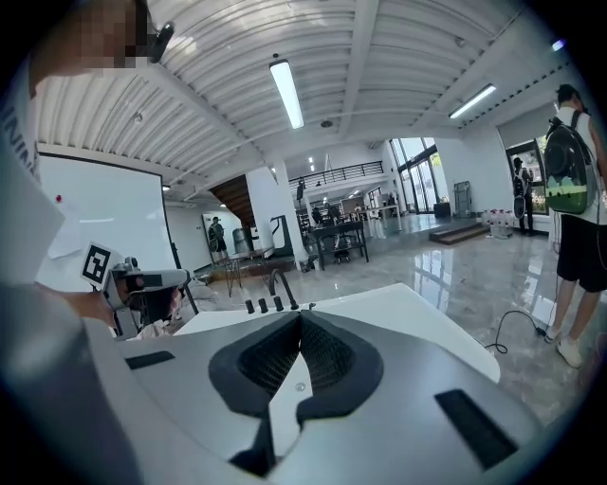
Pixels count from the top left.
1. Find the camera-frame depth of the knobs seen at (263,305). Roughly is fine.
It's about 83 centimeters away.
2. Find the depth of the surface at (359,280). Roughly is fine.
It's about 212 centimeters away.
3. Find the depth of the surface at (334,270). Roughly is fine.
It's about 281 centimeters away.
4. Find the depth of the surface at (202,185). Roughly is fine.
It's about 335 centimeters away.
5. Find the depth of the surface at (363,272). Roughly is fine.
It's about 237 centimeters away.
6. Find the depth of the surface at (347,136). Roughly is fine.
It's about 270 centimeters away.
